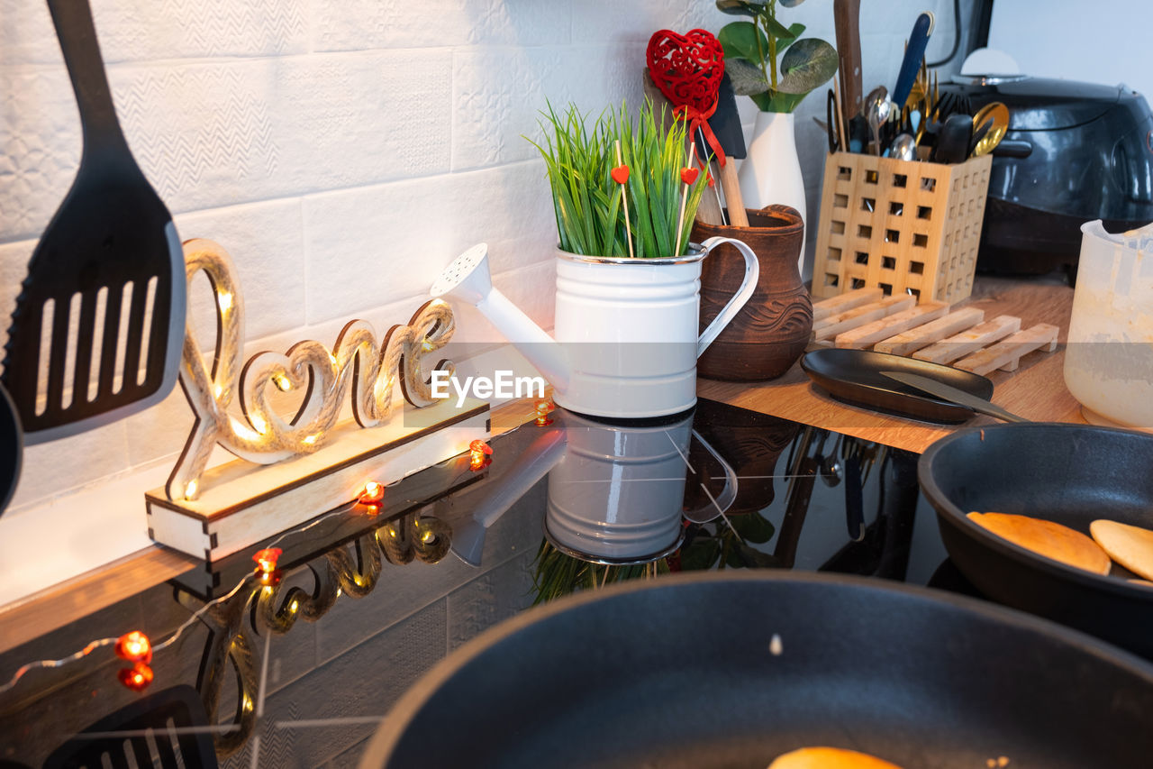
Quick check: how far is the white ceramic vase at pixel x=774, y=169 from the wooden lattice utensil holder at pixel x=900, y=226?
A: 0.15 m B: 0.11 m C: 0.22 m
A

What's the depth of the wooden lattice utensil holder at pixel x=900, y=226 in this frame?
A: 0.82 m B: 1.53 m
B

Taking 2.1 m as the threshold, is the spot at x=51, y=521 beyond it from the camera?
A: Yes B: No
B

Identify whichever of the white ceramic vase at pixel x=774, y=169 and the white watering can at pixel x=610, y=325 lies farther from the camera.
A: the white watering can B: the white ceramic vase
B

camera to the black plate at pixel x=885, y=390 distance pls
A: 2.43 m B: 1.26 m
B

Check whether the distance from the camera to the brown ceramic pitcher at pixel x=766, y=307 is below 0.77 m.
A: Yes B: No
B

